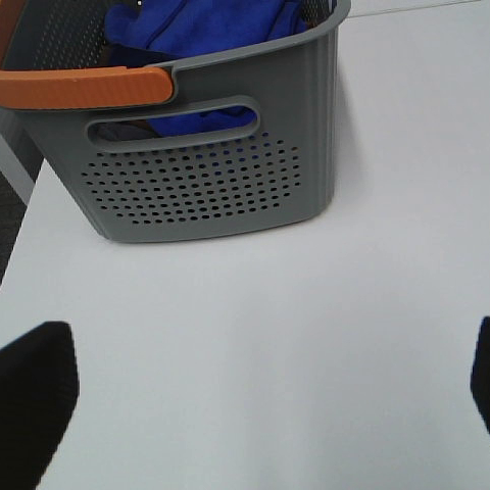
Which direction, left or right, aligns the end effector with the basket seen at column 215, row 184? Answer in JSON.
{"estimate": "left"}
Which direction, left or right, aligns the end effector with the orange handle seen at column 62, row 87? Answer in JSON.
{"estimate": "left"}
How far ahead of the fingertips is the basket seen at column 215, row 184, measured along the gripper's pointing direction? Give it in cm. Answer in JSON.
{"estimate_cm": 28.4}
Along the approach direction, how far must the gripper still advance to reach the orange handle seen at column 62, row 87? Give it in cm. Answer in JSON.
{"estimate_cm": 22.3}
